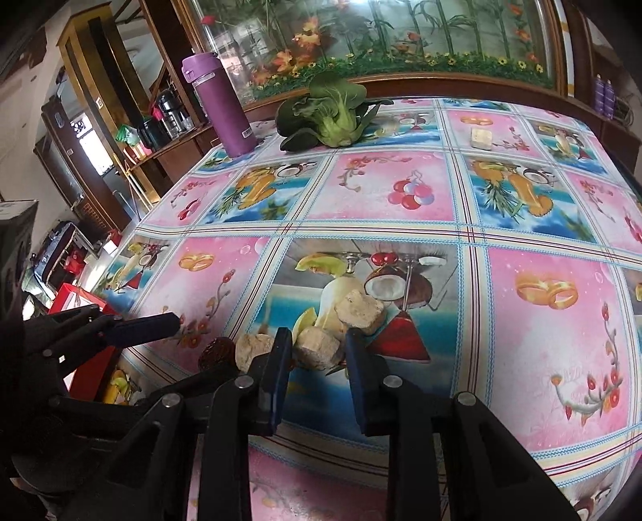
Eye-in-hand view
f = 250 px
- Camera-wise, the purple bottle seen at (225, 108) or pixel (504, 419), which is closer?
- pixel (504, 419)
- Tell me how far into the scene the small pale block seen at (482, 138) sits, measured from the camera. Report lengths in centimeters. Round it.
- about 21 centimetres
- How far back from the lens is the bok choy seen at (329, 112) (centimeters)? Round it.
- about 25 centimetres
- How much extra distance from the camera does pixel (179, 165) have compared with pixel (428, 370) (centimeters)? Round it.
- about 118 centimetres
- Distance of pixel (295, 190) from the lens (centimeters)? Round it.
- about 25 centimetres
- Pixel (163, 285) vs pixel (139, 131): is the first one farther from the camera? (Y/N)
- N
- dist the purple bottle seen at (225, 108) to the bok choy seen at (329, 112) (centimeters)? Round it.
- about 21 centimetres
